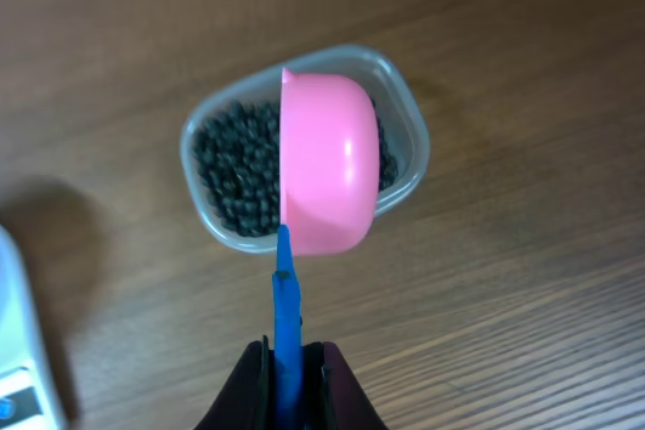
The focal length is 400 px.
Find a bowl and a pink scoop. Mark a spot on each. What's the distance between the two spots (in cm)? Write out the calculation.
Bowl: pixel (356, 62), depth ~ 27.4 cm
Pink scoop: pixel (329, 143), depth ~ 13.6 cm
Difference in the image plane ~ 8.8 cm
Depth difference = 27.4 - 13.6 = 13.8 cm
Distance = sqrt(difference in the image plane**2 + depth difference**2) = sqrt(8.8**2 + 13.8**2) = 16.4 cm
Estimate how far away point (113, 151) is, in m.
0.35
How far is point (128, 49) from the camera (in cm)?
37.1
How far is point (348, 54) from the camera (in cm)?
27.0
